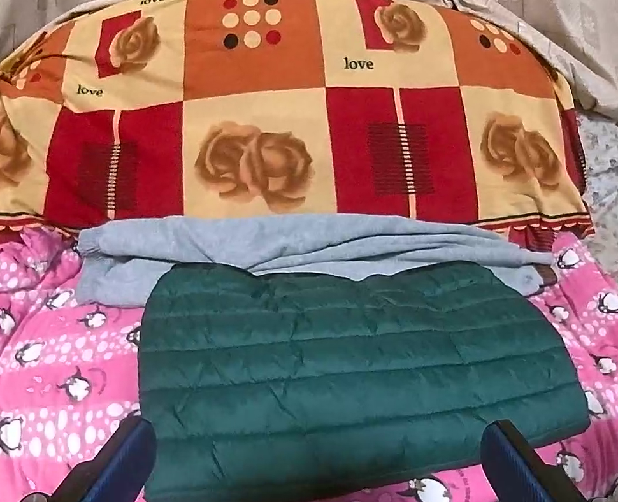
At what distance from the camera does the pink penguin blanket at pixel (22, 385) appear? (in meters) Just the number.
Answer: 0.383
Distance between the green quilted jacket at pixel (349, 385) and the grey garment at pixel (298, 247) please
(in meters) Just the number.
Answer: 0.351
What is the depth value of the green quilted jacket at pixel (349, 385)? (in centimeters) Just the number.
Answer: 31.3
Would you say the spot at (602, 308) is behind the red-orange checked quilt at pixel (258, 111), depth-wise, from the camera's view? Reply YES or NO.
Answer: NO
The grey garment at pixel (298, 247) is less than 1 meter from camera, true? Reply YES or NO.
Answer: YES
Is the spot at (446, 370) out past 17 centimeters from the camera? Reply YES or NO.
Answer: YES
